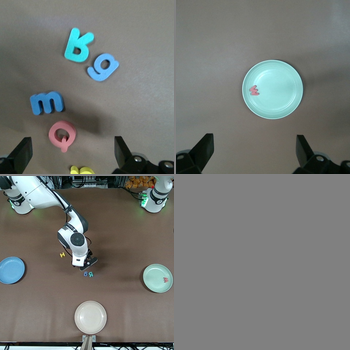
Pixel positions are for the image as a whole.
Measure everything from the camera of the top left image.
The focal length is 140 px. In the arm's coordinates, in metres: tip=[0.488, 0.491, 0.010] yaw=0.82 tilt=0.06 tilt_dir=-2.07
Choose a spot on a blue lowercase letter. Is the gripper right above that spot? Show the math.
Blue lowercase letter: pixel (102, 67)
Spot straight below the gripper: (73, 136)
Error right in the image ≈ 0.035 m
Error up in the image ≈ 0.082 m
Image right, in the arm's axes = (cos(yaw), sin(yaw)) = (cos(0.82), sin(0.82)) = (0.682, 0.731)
Image up, in the arm's axes = (-sin(yaw), cos(yaw)) = (-0.731, 0.682)
Move = error right * image right + error up * image up = 0.035 * (0.682, 0.731) + 0.082 * (-0.731, 0.682) = (-0.036, 0.082) m
Target = tip + move = (0.488, 0.491) + (-0.036, 0.082) = (0.452, 0.573) m
Length of the move = sqrt((-0.036)^2 + 0.082^2) = 0.090 m
Lined up (within 0.02 m)? 0.090 >= 0.02, so no
